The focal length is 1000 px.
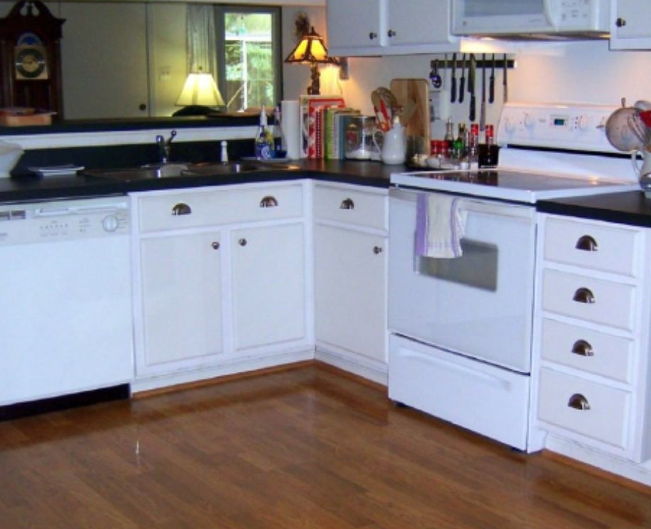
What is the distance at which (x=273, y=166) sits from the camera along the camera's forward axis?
14.9 ft

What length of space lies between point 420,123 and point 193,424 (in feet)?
5.65

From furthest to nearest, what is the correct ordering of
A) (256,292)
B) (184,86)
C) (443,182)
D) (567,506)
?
(184,86) → (256,292) → (443,182) → (567,506)

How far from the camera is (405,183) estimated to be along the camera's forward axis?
12.4ft

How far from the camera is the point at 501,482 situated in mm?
3213

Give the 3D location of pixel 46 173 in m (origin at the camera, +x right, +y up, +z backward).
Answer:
(-1.15, 0.38, -4.15)

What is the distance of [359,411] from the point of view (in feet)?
12.8

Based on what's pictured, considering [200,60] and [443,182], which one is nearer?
[443,182]

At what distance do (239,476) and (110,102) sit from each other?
5.38 m

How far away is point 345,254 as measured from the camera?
4.23 m

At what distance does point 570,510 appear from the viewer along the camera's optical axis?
118 inches

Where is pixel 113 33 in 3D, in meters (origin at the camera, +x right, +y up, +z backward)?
(-1.69, 1.85, -8.00)

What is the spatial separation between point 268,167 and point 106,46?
401cm

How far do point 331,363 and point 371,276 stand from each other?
1.86 ft

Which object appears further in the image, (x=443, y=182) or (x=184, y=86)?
(x=184, y=86)

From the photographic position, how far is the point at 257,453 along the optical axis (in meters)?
3.47

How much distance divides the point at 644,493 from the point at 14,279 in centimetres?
231

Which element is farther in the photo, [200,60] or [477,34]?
[200,60]

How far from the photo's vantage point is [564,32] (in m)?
3.55

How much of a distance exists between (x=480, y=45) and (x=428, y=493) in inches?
74.3

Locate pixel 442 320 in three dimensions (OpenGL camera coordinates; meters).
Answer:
(0.43, -0.21, -3.68)

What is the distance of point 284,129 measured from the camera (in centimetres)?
480

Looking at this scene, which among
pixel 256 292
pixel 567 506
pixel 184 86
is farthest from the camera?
pixel 184 86
